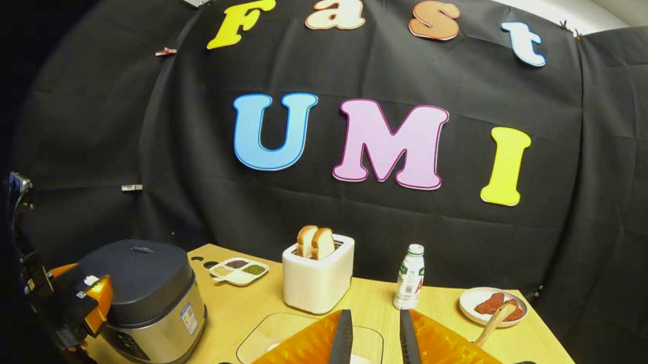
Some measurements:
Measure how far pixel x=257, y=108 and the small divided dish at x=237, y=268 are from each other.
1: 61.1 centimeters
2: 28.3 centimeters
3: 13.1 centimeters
1: 61.1 centimeters

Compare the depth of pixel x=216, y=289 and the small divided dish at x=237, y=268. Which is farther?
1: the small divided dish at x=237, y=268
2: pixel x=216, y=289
1: the small divided dish at x=237, y=268

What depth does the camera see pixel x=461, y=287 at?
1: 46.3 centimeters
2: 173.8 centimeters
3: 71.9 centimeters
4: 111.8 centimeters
3: 71.9 centimeters

